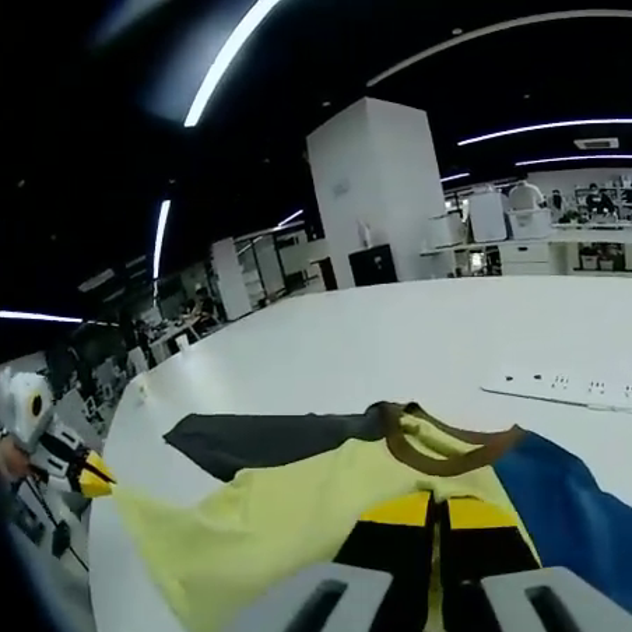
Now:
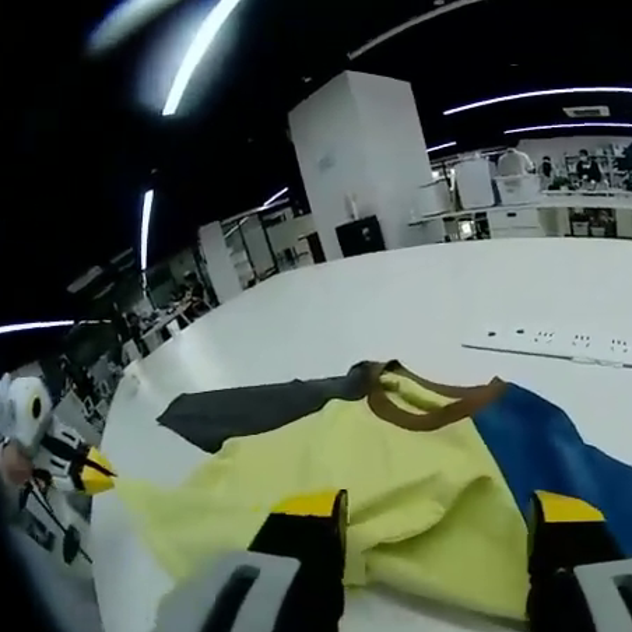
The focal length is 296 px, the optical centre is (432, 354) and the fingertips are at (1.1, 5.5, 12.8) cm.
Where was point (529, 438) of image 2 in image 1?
[549, 488]
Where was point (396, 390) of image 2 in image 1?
[416, 434]
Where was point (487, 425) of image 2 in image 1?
[508, 474]
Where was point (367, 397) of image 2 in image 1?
[385, 439]
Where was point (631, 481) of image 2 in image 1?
out of view
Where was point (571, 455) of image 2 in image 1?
[589, 504]
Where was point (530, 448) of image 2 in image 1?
[550, 498]
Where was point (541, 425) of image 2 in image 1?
[561, 475]
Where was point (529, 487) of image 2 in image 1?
[548, 536]
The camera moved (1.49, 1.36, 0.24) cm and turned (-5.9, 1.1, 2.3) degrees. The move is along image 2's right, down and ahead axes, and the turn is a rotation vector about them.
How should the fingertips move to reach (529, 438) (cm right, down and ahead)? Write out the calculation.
In image 1: (549, 488)
Lens distortion: too large to triangulate
Depth ≈ 18.9 cm
Right of the camera ≈ 6.6 cm
Down from the camera ≈ 5.7 cm
From the fingertips = (right, down, depth) - fingertips = (6.6, 5.7, 18.9) - (1.1, 5.5, 12.8) = (5.5, 0.2, 6.1) cm
If I closed now, would that point be between the fingertips? no
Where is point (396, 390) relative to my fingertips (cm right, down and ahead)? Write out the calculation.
In image 1: (416, 434)
Lens distortion: small
With the camera's turn undone = (416, 434) rotated by (5.9, -1.1, -2.3) degrees = (413, 403)
Parallax in x = 413 - 396 = 17 px
Pixels from centre = 413 - 432 = -19 px
Depth = (focal length × move right - pixels from centre × move ahead) / parallax = (296 × 1.49 - (-19) × 0.24) / 17 = (441.04 - (-4.56)) / 17 = 445.6 / 17 = 26.2 cm
Right of the camera = (x - centre x) × depth / focal length = (396 - 432) × 26.2 / 296 = -3.2 cm
Down from the camera = (y - centre y) × depth / focal length = (390 - 354) × 26.2 / 296 = 3.2 cm
From the fingertips = (right, down, depth) - fingertips = (-3.2, 3.2, 26.2) - (1.1, 5.5, 12.8) = (-4.3, -2.3, 13.4) cm
If I closed now, would that point be between the fingertips? no
